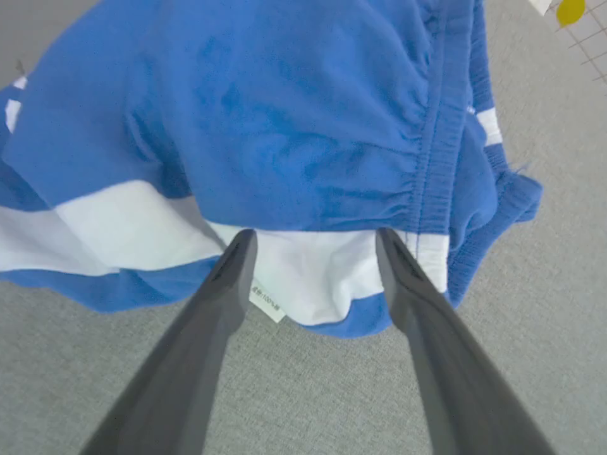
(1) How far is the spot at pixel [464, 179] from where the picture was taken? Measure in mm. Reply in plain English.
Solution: The estimated depth of the spot at pixel [464, 179] from the camera is 147 mm.
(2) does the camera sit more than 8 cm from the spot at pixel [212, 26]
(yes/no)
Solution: Yes.
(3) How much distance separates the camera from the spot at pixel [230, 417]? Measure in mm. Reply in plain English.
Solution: The estimated depth of the spot at pixel [230, 417] from the camera is 155 mm.
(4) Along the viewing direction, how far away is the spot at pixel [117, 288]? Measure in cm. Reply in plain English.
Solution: The distance between the lens and the spot at pixel [117, 288] is 13 cm.
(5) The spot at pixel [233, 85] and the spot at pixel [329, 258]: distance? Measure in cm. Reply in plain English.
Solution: Measured point to point, the spot at pixel [233, 85] and the spot at pixel [329, 258] are 9 cm apart.
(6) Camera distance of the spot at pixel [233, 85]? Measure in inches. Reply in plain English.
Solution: The camera sees the spot at pixel [233, 85] at a depth of 5 in.
